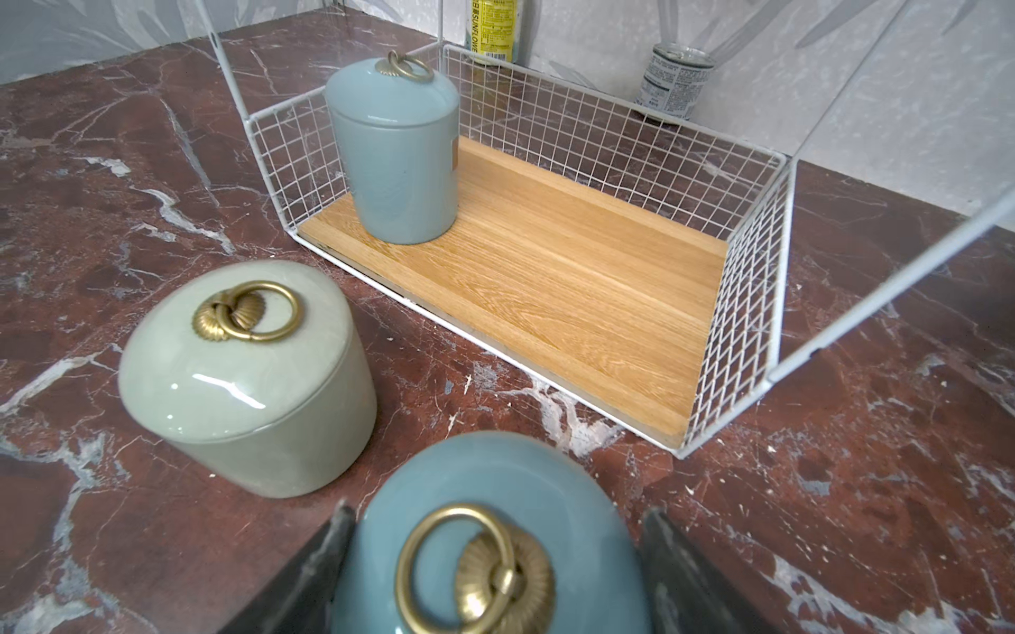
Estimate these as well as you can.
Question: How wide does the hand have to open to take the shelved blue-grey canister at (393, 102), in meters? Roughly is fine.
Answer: roughly 0.08 m

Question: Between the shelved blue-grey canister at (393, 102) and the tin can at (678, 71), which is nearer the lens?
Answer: the shelved blue-grey canister

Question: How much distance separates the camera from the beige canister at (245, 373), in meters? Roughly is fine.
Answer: roughly 0.12 m

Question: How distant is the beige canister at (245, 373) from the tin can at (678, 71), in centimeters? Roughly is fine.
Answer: roughly 51 cm

